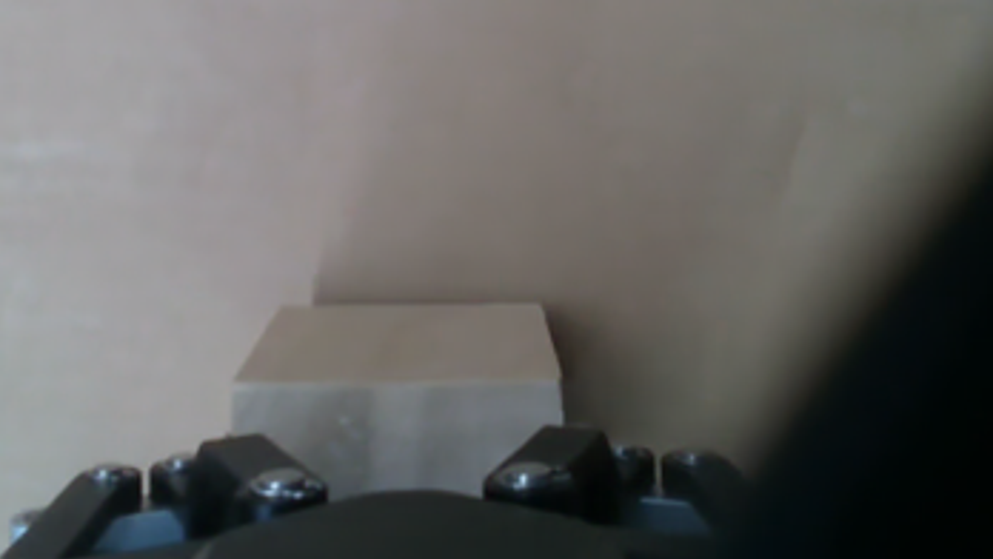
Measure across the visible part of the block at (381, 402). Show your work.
Real size ~ 4.9 cm
Edge pixels: (232, 402), (560, 402)
Size in the image = 560 - 232 = 328 px
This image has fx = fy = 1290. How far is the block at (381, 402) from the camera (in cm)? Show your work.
Depth = focal length * real size / size in the image = 1290 * 4.9 / 328 = 19.3 cm
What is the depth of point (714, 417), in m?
0.290
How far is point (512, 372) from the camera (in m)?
0.198
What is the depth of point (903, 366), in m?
0.285
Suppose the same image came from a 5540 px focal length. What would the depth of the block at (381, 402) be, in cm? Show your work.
Depth = focal length * real size / size in the image = 5540 * 4.9 / 328 = 82.8 cm
